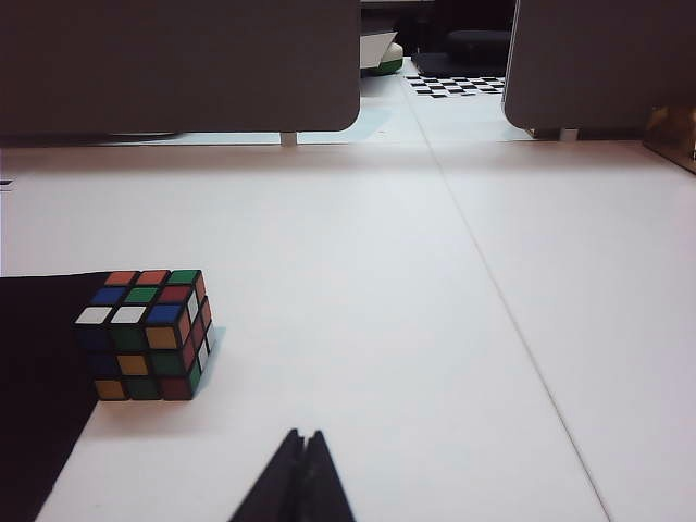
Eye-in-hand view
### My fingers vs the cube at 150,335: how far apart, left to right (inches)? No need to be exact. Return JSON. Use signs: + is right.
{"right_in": -4}

